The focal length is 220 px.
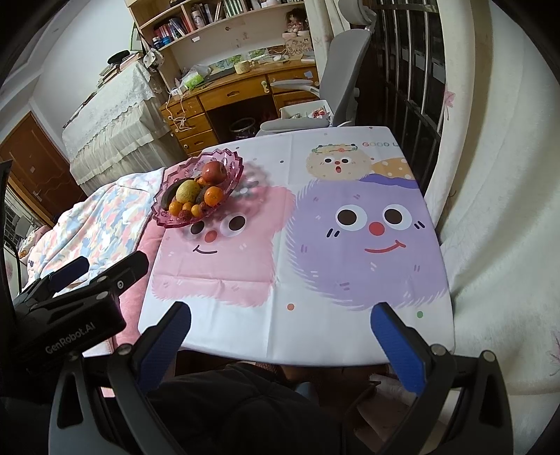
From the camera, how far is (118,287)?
0.10m

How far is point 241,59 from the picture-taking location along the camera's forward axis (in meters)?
1.29

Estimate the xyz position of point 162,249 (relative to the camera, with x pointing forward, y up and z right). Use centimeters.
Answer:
(51.1, -2.3, -31.7)

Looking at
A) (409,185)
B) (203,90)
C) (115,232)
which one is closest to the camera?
(409,185)

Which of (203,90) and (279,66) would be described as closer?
(279,66)

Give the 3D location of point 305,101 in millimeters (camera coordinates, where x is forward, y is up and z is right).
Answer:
(1191, 920, 158)

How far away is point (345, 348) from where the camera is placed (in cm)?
30.6

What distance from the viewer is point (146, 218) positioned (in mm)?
790

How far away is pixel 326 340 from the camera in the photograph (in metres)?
0.32

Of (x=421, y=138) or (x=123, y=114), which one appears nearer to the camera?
(x=421, y=138)

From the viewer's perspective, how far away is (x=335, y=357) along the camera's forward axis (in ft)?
0.99

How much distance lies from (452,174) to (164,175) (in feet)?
3.73

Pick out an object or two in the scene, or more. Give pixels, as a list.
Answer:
- curtain (497,210)

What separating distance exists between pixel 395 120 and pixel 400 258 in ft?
2.40

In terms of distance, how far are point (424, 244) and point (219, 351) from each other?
17.48 inches

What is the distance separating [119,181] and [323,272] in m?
1.35

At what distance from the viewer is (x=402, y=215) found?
40.2cm

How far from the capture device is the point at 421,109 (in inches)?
18.91
